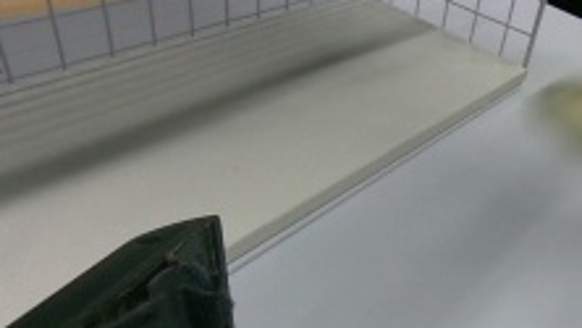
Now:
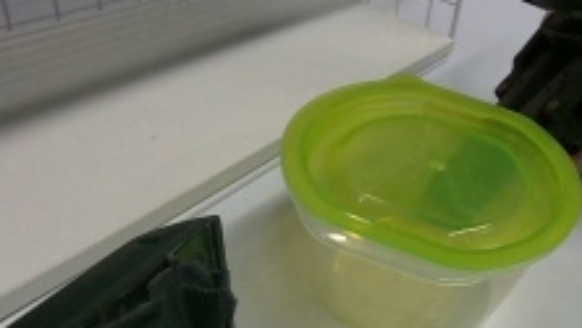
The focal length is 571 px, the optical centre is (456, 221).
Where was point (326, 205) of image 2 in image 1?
moved
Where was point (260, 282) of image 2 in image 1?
[325, 320]
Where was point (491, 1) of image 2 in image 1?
[569, 28]
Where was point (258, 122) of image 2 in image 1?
[331, 154]
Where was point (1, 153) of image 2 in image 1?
[97, 180]
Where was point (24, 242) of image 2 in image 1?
hidden
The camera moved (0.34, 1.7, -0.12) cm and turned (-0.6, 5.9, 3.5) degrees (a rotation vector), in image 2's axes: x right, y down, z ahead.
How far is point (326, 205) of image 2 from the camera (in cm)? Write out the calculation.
Match in image 1: it moved, so can't triangulate
Estimated depth ≈ 17.0 cm
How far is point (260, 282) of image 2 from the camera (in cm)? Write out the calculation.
Match in image 1: (325, 320)
Lens distortion: small
With the camera's turn undone = (325, 320) rotated by (0.6, -5.9, -3.5) degrees = (268, 326)
Parallax in y = 326 - 282 = 44 px
Pixels from centre = 326 - 221 = 105 px
Depth = (focal length * move down - pixels from centre * move ahead) / parallax = (571 * 1.7 - 105 * (-0.12)) / 44 = (970.7 - (-12.6)) / 44 = 983.3 / 44 = 22.3 cm
